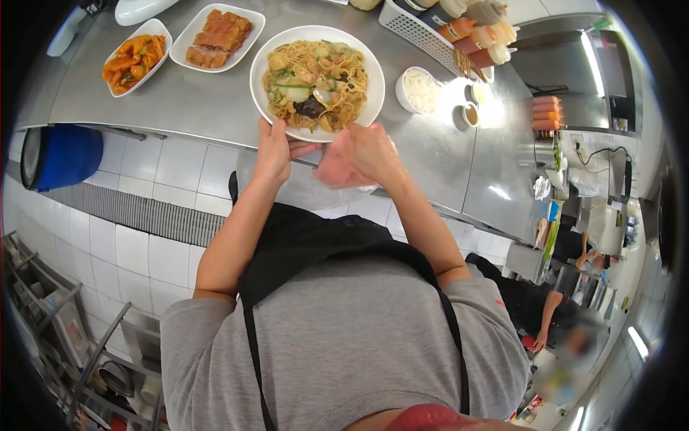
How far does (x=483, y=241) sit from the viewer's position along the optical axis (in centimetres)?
200.9

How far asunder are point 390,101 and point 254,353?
0.493 meters

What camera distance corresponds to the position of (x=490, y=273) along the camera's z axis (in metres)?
1.689

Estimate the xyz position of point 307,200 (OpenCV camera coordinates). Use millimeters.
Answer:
(-122, -80, 820)

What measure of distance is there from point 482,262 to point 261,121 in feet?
7.069

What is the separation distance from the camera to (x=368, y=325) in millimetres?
182

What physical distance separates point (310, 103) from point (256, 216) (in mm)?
188

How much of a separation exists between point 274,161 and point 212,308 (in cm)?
20.8

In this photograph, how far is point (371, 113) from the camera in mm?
349

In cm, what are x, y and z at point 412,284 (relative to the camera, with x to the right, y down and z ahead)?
(7.9, 6.8, 22.3)

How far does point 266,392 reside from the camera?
4.68 inches

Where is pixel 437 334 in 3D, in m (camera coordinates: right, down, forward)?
(0.087, 0.101, 0.165)

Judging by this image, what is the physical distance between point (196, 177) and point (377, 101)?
1.056 m

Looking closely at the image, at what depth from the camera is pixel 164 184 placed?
0.935 m

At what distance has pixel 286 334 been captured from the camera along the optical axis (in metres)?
0.160

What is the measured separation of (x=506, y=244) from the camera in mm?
2161

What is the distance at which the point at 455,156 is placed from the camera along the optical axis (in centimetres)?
49.6

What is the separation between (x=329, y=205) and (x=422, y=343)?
715mm
